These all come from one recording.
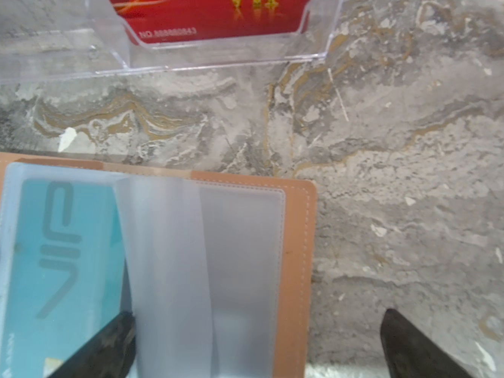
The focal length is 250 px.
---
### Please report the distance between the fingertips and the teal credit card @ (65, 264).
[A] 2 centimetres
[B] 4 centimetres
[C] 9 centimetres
[C]

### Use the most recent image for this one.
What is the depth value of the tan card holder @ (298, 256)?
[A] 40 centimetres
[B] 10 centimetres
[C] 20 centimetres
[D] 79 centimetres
[B]

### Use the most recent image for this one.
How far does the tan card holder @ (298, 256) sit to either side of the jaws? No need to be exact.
right: 2 centimetres

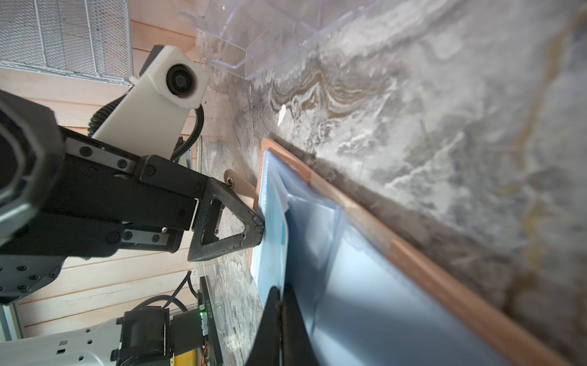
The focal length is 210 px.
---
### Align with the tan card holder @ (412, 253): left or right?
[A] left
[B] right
[B]

